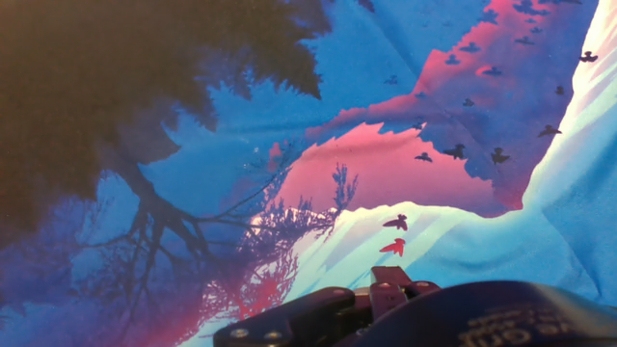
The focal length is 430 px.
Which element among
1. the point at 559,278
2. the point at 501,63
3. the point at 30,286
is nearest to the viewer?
the point at 30,286

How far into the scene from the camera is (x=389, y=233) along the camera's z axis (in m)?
0.349

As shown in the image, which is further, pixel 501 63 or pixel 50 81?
pixel 501 63

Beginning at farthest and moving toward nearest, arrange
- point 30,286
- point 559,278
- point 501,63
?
point 501,63 > point 559,278 > point 30,286

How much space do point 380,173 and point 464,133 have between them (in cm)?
7.9

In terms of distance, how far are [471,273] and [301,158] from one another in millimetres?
163

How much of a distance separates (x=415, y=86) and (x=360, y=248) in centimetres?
14.4

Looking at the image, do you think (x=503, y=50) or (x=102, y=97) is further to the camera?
(x=503, y=50)

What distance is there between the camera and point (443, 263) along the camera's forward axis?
347 millimetres

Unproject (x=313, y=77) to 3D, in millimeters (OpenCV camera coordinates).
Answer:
(-1, -82, 364)

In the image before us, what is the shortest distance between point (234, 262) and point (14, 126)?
0.664 ft

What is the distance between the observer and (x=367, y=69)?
0.368m

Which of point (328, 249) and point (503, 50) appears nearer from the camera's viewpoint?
point (328, 249)

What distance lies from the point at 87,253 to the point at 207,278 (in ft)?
0.302

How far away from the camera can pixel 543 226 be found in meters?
0.353

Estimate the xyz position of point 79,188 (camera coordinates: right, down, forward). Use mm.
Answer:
(-182, 10, 338)

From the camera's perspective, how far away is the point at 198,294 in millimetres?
334

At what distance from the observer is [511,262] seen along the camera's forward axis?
34.8cm

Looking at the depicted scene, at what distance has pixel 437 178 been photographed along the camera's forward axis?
358 mm

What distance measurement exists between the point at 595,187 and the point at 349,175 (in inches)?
8.11

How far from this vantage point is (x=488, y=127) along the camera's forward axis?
14.47 inches

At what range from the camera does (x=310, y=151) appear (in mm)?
354

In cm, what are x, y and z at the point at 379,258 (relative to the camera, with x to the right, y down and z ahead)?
(5.1, 6.6, 34.6)
